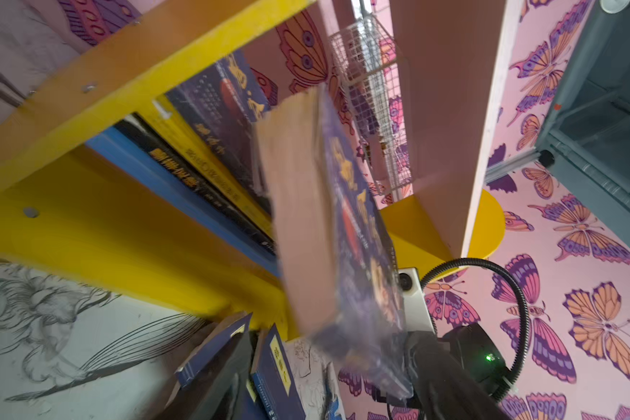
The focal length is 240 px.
In the gripper's frame, the yellow book @ [159, 113] sits relative to its pointing line, up or down, at 2.7 inches up.
Looking through the camera, the dark book @ [133, 126] is about 6.1 inches away.
To line up with the dark book @ [133, 126], the gripper must shift left.
